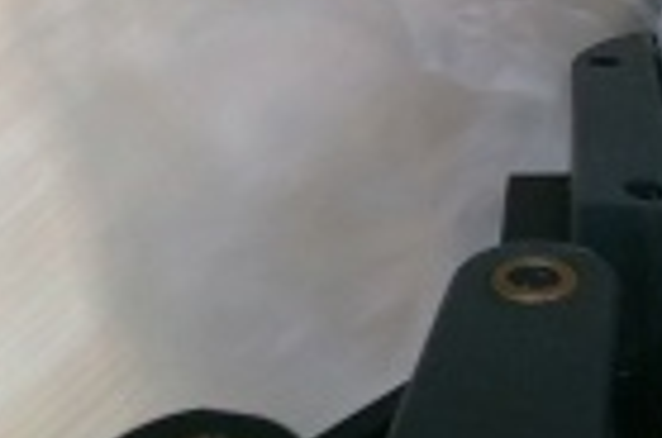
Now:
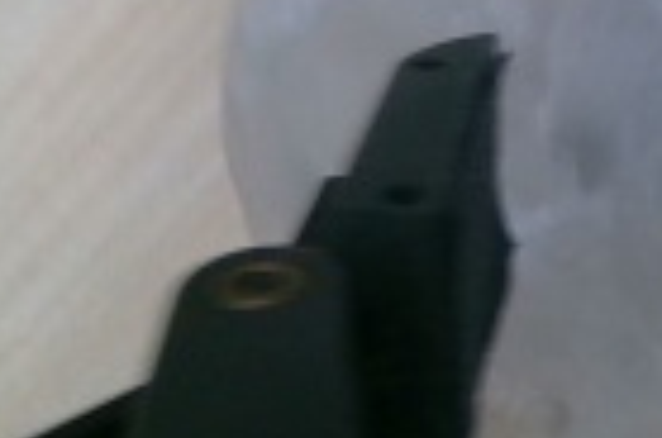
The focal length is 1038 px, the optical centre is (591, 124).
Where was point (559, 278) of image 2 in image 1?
hidden
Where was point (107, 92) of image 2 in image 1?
out of view
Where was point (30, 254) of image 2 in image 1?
out of view
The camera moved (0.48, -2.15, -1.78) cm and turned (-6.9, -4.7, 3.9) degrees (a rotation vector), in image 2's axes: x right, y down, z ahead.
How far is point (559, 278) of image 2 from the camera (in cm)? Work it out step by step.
Same point in image 1: hidden, so can't triangulate
Depth by eye ≈ 18.0 cm
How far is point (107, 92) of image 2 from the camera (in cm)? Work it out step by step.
Same point in image 1: out of view, so can't triangulate
Depth by eye ≈ 18.8 cm
